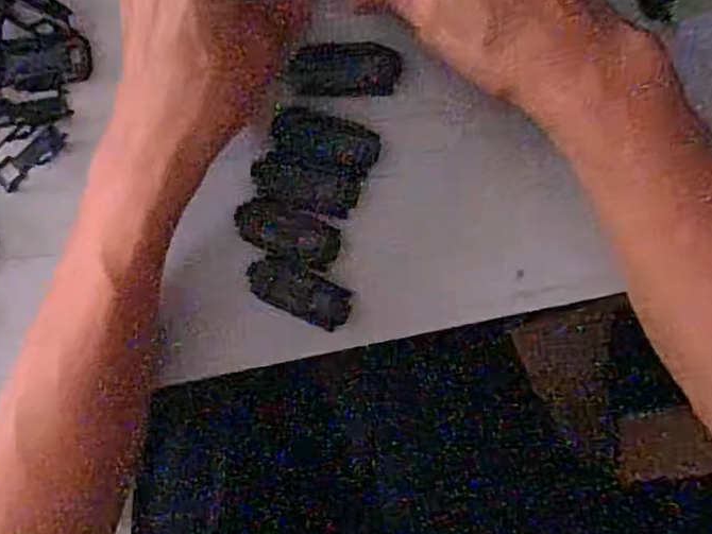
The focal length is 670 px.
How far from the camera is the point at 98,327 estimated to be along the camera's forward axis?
0.254 meters

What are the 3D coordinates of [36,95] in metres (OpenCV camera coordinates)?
(-0.159, -0.084, 0.316)

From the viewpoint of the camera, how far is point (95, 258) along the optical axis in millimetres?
255

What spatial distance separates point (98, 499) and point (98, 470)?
0.012 metres

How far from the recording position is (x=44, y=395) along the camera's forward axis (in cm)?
24.9

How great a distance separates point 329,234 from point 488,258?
0.080 metres

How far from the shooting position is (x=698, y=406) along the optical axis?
33.0 cm

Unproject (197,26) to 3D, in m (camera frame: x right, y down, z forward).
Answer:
(-0.062, -0.091, 0.252)

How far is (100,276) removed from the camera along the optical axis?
253 millimetres

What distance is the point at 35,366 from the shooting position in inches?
9.97

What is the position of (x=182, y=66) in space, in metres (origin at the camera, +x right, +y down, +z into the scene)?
(-0.068, -0.076, 0.253)

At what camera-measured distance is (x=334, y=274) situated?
0.324 meters

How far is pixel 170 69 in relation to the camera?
0.830 feet

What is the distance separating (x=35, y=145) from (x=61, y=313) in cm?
10.7

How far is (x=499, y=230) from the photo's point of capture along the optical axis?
1.107 ft

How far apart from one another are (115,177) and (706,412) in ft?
0.935
